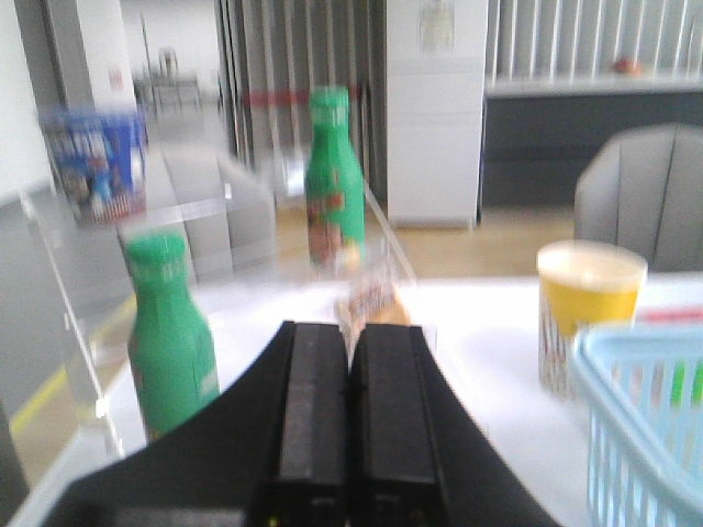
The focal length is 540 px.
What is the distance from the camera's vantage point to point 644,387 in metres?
0.491

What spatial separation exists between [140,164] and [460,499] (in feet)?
1.677

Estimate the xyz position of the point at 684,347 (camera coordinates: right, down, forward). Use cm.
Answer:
(29.5, 9.6, 48.2)

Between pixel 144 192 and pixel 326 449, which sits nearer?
pixel 326 449

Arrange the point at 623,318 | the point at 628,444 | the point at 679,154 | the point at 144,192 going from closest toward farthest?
the point at 628,444 → the point at 144,192 → the point at 623,318 → the point at 679,154

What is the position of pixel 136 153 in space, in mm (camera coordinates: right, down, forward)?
(-204, -81, 513)

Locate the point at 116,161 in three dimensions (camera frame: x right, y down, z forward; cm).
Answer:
(-21.7, -7.1, 50.0)

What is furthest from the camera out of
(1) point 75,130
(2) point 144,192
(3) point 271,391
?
(2) point 144,192

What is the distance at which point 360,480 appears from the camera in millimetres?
73

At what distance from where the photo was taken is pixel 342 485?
7.2 cm

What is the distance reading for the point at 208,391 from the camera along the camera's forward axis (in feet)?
1.454

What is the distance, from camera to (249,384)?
0.290ft

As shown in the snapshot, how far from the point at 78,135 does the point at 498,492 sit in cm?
50.5

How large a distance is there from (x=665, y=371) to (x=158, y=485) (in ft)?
1.732

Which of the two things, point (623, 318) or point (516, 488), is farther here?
point (623, 318)

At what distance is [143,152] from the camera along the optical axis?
525 mm

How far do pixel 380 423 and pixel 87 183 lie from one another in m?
0.487

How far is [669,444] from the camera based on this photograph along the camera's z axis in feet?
1.674

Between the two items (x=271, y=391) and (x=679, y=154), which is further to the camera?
(x=679, y=154)

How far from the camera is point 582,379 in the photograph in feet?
1.392

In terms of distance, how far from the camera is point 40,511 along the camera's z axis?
0.542m

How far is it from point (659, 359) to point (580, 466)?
17.1 cm

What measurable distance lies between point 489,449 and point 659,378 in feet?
1.618
